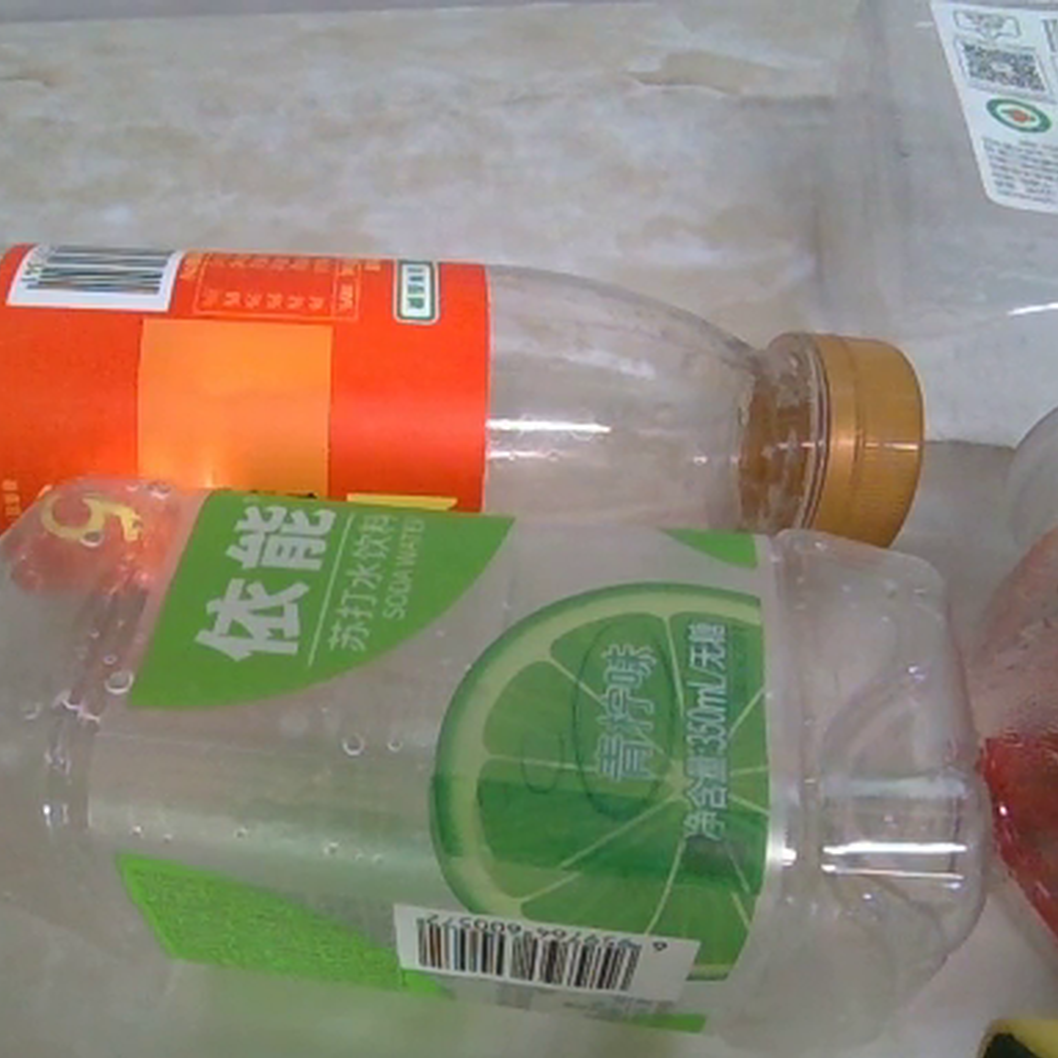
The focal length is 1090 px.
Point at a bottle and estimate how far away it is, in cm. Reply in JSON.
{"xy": [615, 772], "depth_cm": 11.7}
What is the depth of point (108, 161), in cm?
31.5
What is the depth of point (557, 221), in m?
0.286
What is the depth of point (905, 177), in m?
0.198
